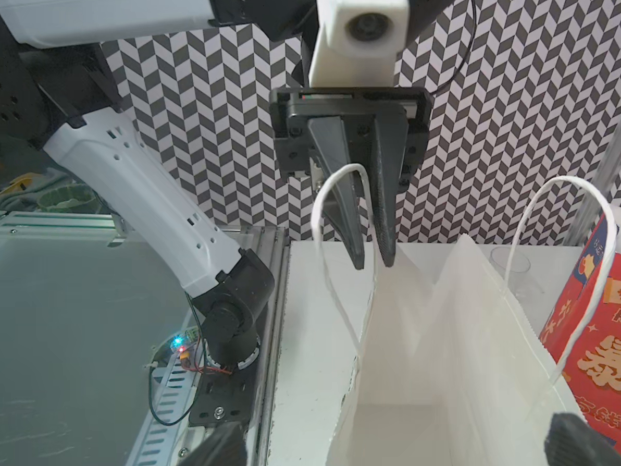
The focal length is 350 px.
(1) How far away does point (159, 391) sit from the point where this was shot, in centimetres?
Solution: It's 47.8 cm away.
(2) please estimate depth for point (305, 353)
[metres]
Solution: About 0.522 m.
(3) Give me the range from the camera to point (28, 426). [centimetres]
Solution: Maybe 45.2 cm.
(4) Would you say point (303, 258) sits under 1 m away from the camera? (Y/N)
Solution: Y
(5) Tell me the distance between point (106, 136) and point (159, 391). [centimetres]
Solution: About 28.9 cm apart.
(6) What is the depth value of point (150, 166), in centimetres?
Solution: Maybe 40.0 cm.
